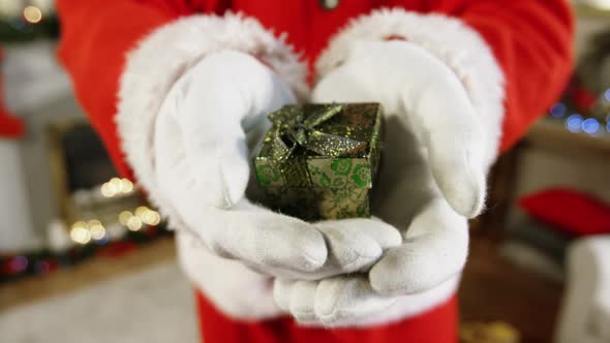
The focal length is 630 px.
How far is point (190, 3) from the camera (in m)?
0.487
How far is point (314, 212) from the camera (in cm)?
38.4
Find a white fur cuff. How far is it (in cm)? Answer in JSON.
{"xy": [174, 63], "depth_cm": 36.3}
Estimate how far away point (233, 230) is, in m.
0.307
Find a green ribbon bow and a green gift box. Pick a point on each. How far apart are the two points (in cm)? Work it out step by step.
Green ribbon bow: pixel (307, 133), depth ≈ 36.4 cm
Green gift box: pixel (321, 159), depth ≈ 35.6 cm
Offset across the image ≈ 1.7 cm
Depth offset = 36.4 − 35.6 = 0.8 cm
Total distance = √(offset across the image² + depth offset²) = √(1.7² + 0.8²) = 1.9 cm
